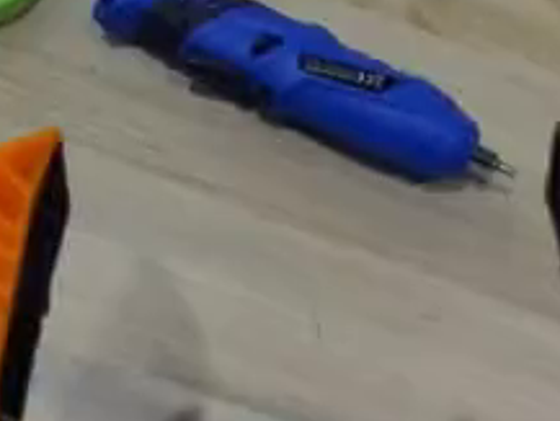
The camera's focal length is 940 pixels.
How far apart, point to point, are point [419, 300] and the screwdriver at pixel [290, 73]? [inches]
5.0
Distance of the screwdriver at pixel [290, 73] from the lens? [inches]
17.9
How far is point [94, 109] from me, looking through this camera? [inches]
18.9
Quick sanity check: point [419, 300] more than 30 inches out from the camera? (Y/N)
N
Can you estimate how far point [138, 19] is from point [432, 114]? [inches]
6.1
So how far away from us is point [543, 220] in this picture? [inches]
19.2
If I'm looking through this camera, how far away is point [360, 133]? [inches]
18.1
